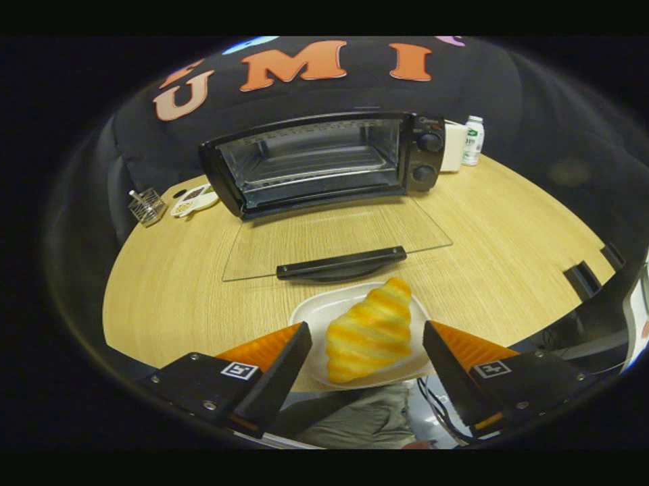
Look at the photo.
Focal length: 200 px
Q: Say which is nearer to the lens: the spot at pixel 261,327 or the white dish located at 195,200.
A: Going with the spot at pixel 261,327.
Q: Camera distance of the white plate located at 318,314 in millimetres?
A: It's roughly 221 mm from the lens.
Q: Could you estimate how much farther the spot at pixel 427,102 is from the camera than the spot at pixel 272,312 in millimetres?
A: 377 mm farther.
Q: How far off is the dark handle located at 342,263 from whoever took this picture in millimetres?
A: Depth: 241 mm.
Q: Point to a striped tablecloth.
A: I don't see a striped tablecloth.
